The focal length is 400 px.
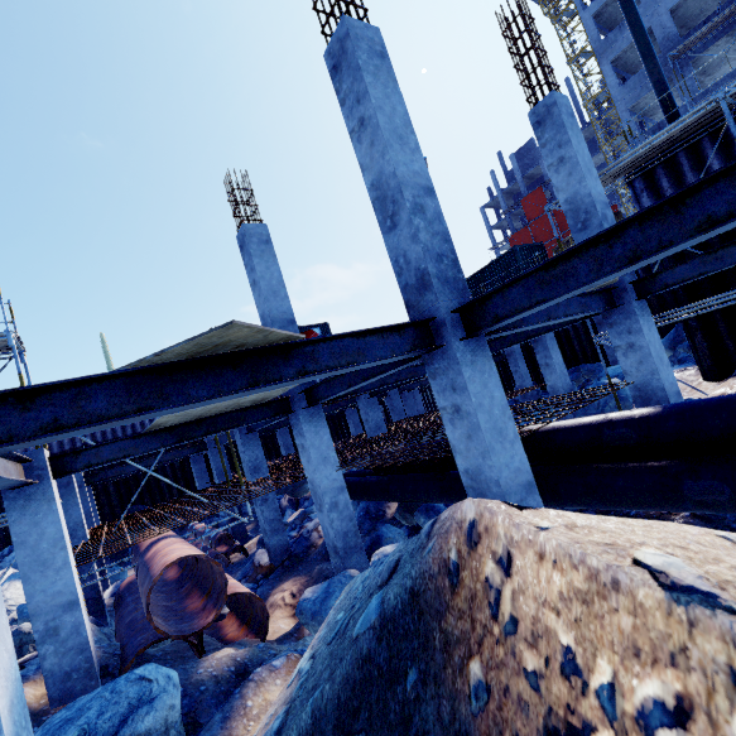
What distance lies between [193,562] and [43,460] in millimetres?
4791

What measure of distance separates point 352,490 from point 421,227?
342 inches

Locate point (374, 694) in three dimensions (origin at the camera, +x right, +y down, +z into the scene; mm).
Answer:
(18, 897, 1093)

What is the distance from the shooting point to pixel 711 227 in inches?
117

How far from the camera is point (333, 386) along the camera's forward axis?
800cm

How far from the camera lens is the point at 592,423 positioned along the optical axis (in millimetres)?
6195

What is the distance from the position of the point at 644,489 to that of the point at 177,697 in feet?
20.7

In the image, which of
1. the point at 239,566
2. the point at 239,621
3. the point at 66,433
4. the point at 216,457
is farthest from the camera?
the point at 216,457

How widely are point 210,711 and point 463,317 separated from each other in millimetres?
6014

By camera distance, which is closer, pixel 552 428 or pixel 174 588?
pixel 552 428

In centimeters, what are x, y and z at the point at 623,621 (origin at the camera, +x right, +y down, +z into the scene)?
(51, 51, 79)

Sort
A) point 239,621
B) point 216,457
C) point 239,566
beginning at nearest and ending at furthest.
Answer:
point 239,621 < point 239,566 < point 216,457

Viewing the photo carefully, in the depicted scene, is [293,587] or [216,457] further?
[216,457]

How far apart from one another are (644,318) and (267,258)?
8076 mm

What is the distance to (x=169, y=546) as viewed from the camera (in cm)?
827

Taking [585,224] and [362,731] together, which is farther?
[585,224]

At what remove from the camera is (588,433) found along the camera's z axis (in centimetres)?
617

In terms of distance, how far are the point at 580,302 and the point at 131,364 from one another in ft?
23.2

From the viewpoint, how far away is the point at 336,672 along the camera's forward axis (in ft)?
3.96

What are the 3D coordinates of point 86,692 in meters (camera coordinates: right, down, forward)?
(-4.26, 4.91, 6.05)

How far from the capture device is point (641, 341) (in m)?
7.69

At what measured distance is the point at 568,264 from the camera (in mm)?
3867

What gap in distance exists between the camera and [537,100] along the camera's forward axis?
8.53 metres
